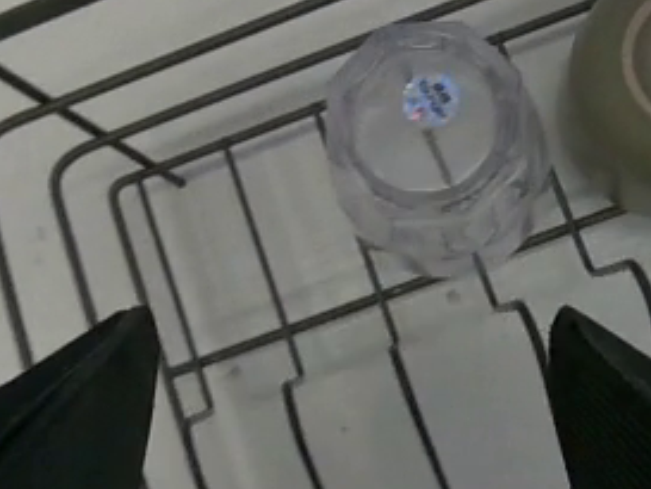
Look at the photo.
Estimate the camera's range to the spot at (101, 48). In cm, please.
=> 32.7
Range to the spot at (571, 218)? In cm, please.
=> 29.2
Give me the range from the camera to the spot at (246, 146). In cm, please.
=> 31.7
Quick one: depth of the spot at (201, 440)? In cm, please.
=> 31.1
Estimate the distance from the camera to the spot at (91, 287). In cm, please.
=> 32.1
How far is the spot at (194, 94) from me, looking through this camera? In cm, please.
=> 32.1
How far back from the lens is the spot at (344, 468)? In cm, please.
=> 30.3
